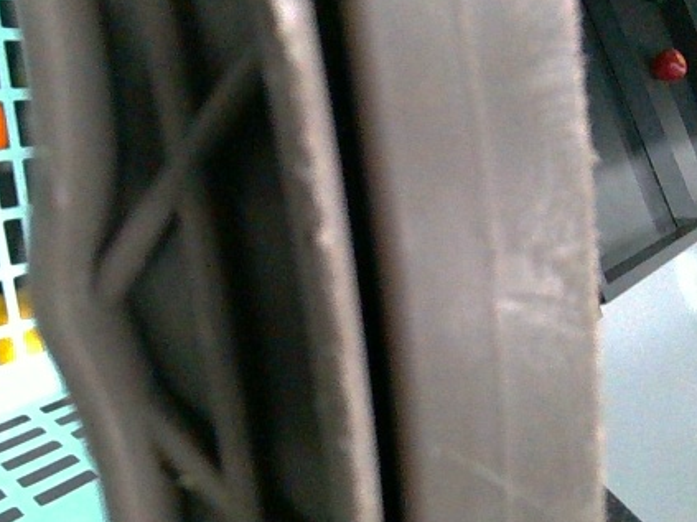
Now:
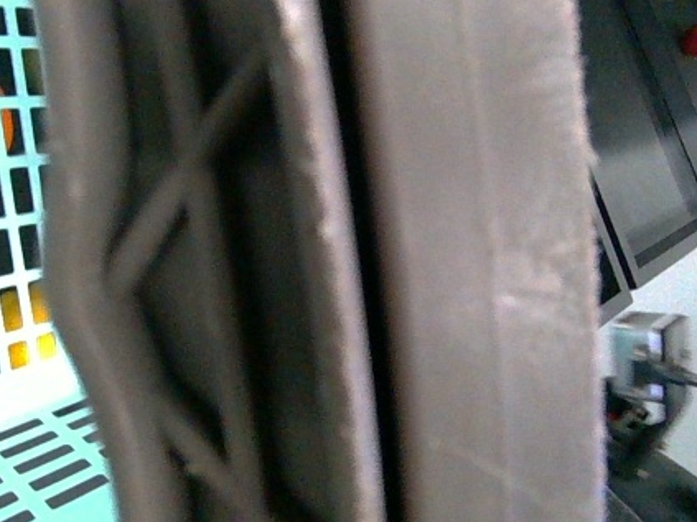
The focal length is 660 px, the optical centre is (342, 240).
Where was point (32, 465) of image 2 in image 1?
[19, 461]
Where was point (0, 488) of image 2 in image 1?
out of view
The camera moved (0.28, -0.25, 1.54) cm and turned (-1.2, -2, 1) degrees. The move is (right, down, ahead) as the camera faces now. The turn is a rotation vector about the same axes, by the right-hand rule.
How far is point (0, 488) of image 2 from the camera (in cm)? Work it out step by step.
In image 1: out of view, so can't triangulate
Estimated depth ≈ 26.8 cm
